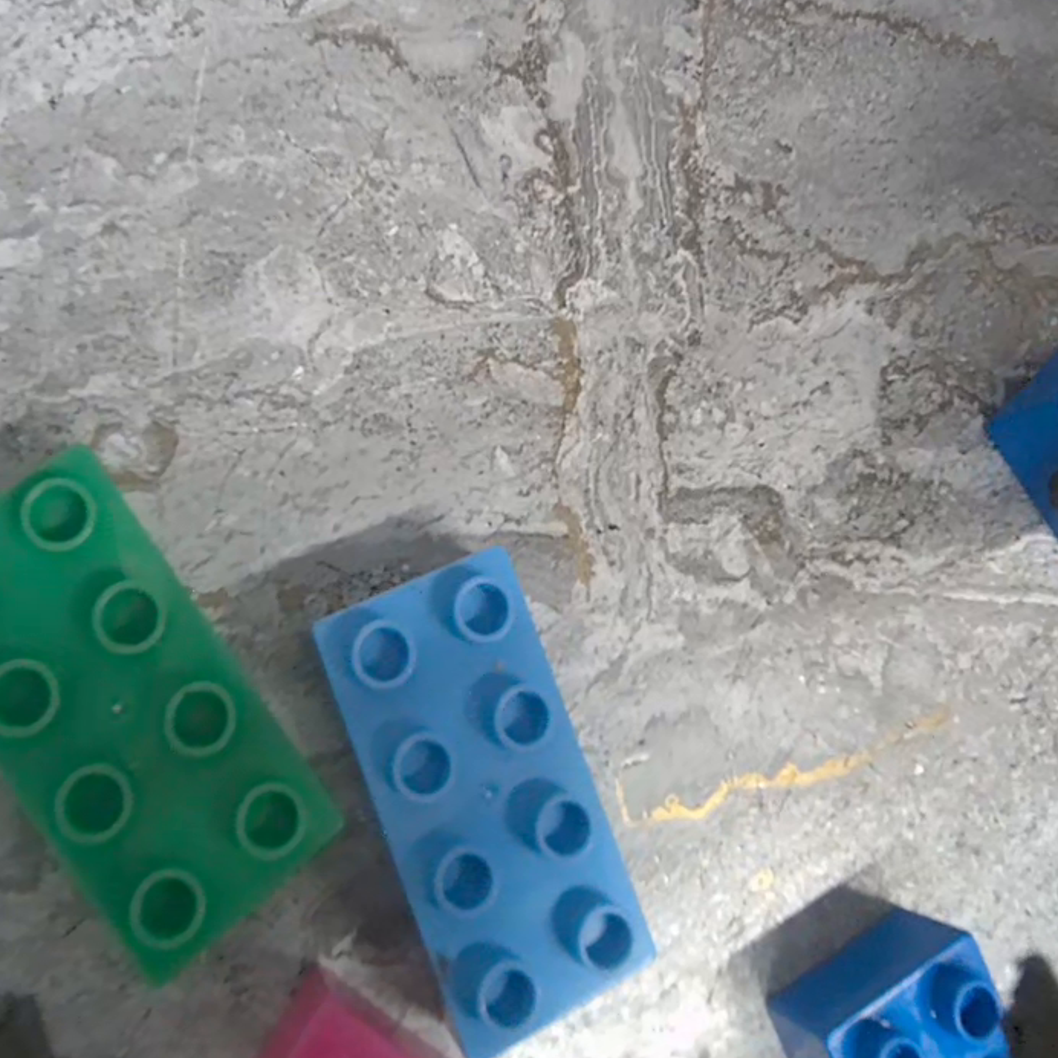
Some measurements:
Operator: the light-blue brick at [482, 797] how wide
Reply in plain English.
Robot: Approximately 3.2 centimetres.
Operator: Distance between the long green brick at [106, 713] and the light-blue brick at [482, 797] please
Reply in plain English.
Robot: I'd say 5.4 centimetres.
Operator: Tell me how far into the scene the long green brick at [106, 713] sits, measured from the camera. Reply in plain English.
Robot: 13.9 centimetres or so.
